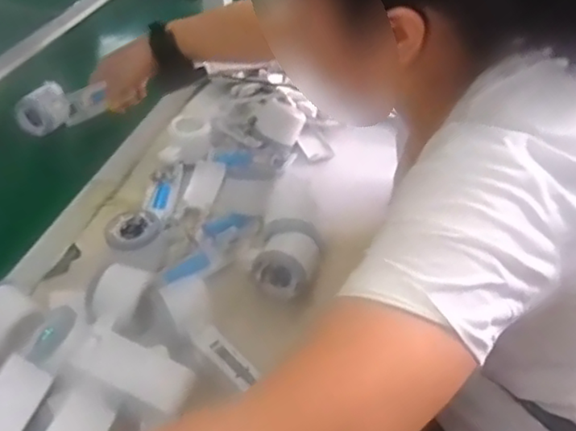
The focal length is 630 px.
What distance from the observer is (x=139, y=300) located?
0.606 m

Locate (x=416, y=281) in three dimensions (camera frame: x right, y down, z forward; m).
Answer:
(0.075, 0.038, 0.367)

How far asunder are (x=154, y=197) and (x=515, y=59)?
0.441 m

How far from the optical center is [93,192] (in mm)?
795

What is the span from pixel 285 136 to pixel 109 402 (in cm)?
44.2

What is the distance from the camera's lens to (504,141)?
0.412 meters

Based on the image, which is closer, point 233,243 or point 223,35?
point 233,243

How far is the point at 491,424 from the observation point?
2.023ft

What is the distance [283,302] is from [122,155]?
1.065ft

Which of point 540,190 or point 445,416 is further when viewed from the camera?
point 445,416

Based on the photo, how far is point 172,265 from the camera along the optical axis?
0.674 m

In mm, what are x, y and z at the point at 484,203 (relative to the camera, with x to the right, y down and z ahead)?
(123, -7, 392)

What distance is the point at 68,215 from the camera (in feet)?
2.441

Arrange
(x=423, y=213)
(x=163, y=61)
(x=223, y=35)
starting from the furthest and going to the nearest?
(x=223, y=35) > (x=163, y=61) > (x=423, y=213)

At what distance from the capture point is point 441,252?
376 millimetres

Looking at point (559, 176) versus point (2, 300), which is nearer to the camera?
point (559, 176)

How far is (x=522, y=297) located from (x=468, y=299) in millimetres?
63

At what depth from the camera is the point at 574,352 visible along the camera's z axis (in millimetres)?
519

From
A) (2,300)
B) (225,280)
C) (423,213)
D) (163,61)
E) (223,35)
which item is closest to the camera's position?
(423,213)

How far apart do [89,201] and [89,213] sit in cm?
2.5

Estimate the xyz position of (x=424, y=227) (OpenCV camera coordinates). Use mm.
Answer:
(84, 7, 385)

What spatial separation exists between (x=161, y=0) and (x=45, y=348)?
0.991 m

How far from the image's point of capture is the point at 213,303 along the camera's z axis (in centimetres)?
65.7
